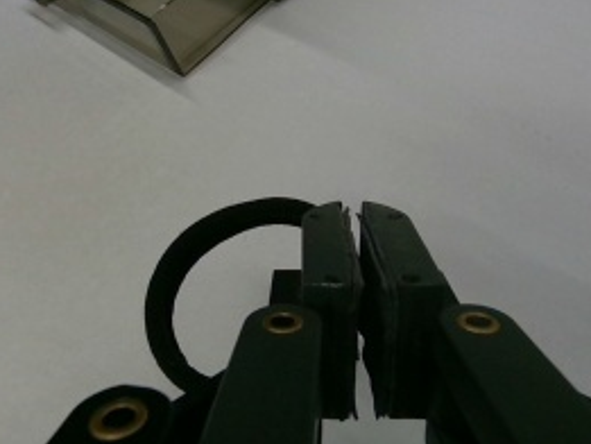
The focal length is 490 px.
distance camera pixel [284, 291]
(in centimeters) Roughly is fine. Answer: 9 centimeters
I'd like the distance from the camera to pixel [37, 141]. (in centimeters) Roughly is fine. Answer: 22 centimeters
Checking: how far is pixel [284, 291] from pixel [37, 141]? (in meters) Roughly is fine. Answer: 0.18 meters
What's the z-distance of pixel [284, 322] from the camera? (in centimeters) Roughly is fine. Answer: 7 centimeters
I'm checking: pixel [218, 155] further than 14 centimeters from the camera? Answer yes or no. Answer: yes
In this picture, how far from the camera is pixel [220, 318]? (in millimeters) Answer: 157 millimeters
